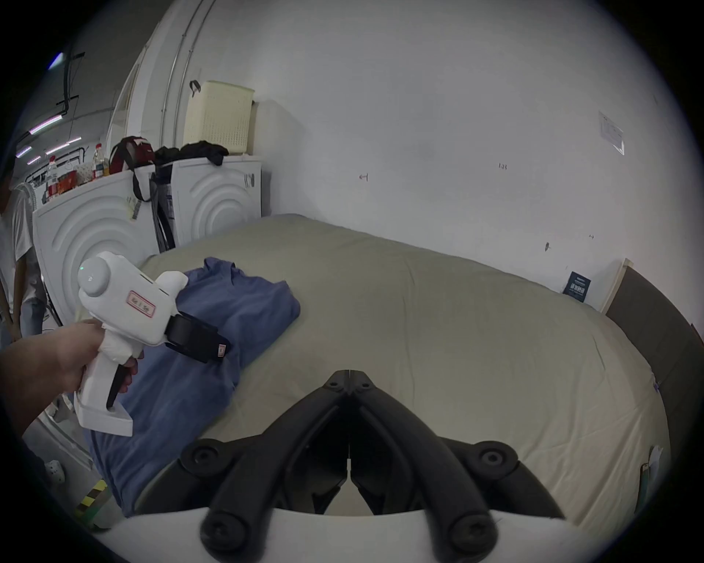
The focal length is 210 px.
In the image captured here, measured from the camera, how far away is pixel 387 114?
2.505ft

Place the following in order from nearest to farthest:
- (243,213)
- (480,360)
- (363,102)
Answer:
(480,360) → (363,102) → (243,213)

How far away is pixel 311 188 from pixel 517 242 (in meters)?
1.10

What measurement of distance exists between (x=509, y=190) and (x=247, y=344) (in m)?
1.08

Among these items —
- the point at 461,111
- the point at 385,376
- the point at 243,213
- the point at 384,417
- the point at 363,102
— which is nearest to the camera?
the point at 384,417

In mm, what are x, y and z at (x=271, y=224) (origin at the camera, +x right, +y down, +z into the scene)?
(-374, -270, 901)

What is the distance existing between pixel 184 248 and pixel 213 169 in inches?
16.40

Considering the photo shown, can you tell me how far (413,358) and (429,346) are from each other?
5.1 cm

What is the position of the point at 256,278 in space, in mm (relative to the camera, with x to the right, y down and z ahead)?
(-221, -9, 447)

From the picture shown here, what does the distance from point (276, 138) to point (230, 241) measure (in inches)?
31.47

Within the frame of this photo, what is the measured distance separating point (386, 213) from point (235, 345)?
2.913 ft

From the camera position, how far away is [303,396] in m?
0.25

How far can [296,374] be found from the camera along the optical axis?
10.93 inches

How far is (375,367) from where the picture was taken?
0.31 meters

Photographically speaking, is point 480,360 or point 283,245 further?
point 283,245

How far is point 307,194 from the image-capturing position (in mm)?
1100

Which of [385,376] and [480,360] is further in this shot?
[480,360]

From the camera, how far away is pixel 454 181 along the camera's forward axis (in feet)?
2.59

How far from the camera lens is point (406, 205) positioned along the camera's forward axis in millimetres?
920

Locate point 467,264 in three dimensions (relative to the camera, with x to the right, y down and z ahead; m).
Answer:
(0.477, -0.075, 0.779)

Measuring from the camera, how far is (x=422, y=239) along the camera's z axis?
95.5 centimetres

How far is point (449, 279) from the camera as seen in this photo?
2.043 feet

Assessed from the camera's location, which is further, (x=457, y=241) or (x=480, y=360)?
(x=457, y=241)
